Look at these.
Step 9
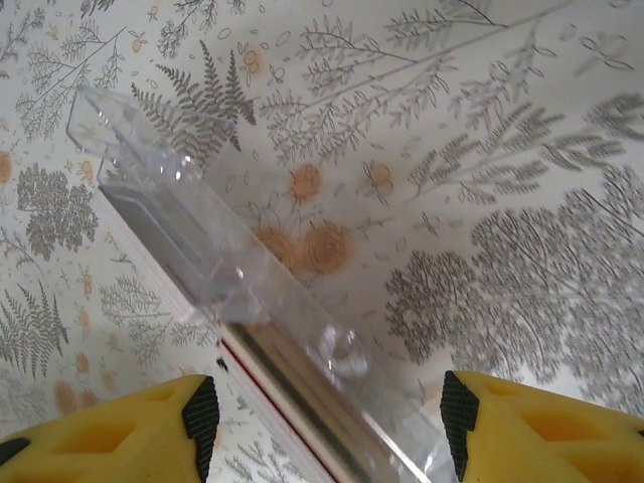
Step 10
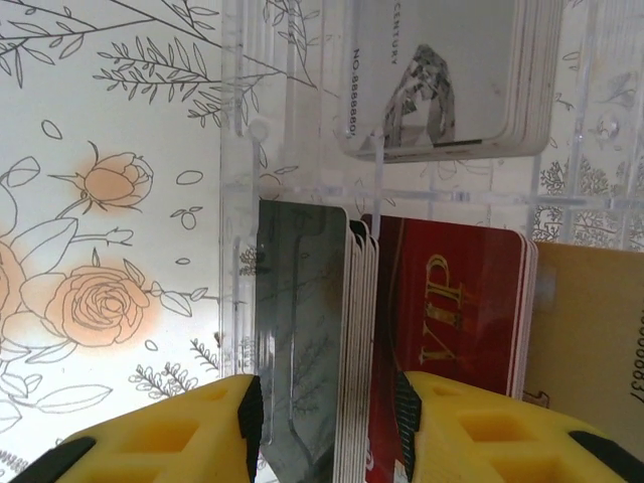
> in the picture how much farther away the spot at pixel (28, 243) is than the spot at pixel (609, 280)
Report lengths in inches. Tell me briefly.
Roughly 1.4 inches.
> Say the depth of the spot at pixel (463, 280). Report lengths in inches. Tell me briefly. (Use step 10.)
It's roughly 3.5 inches from the lens.
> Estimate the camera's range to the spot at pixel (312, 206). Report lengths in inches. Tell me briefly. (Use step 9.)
Its depth is about 8.8 inches.
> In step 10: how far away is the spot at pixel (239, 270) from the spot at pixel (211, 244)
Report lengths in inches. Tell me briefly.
0.5 inches
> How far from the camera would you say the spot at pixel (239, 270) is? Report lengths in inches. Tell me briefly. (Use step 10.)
It's roughly 5.4 inches from the lens.
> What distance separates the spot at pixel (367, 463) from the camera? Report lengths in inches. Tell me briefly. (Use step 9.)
It's 6.6 inches away.
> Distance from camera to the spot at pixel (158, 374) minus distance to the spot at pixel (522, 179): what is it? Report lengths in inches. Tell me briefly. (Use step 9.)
Just about 5.3 inches.
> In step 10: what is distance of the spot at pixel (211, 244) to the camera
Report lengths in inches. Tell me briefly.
Approximately 5.2 inches.
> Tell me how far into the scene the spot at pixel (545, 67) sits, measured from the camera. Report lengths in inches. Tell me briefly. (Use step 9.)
Its depth is about 6.4 inches.
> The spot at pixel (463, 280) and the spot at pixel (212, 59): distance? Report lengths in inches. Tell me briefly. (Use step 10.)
roughly 4.0 inches
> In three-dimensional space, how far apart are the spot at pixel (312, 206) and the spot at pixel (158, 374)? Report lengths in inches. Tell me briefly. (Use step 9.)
Roughly 7.6 inches.
